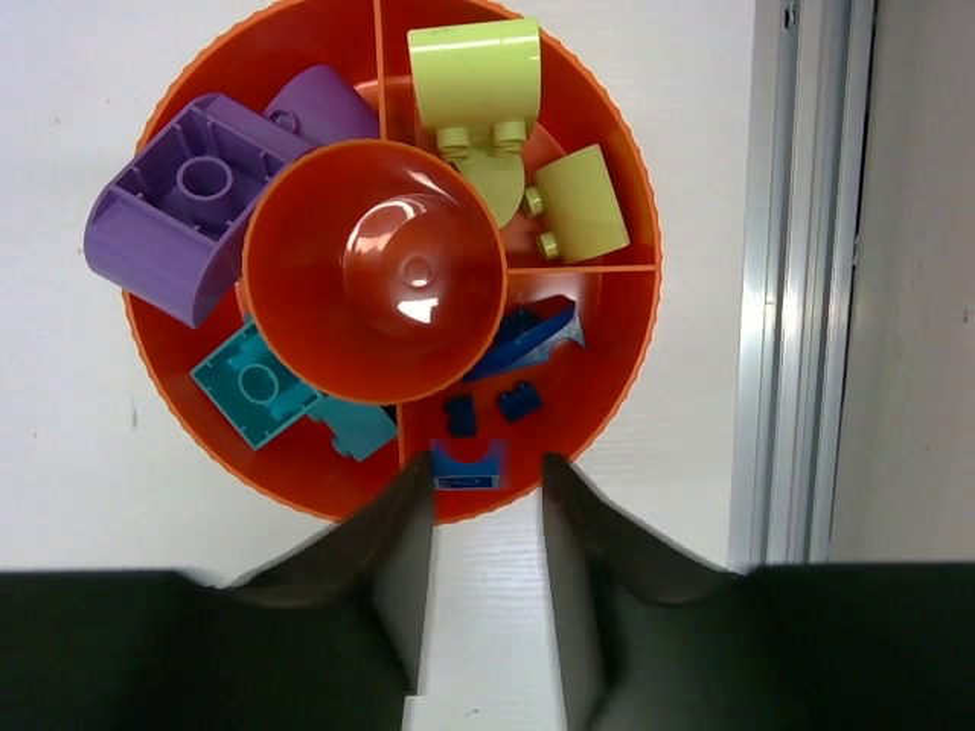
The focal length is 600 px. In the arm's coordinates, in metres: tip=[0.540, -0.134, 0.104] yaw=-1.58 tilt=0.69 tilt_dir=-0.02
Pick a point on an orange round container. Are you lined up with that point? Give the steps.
Orange round container: at (332, 236)
Going straight down, the gripper lands at: (487, 393)
Offset right in the image ≈ -0.047 m
Offset up in the image ≈ 0.057 m
Image right, in the arm's axes = (cos(yaw), sin(yaw)) = (cos(-1.58), sin(-1.58)) = (-0.009, -1.000)
Image up, in the arm's axes = (-sin(yaw), cos(yaw)) = (1.000, -0.009)
Move = offset right × image right + offset up × image up = -0.047 × (-0.009, -1.000) + 0.057 × (1.000, -0.009) = (0.057, 0.046) m
New position = tip + move = (0.540, -0.134) + (0.057, 0.046) = (0.597, -0.088) m
Length of the move = √(0.057² + 0.046²) = 0.073 m
Lined up (within 0.02 m)? 0.073 ≥ 0.02, so no
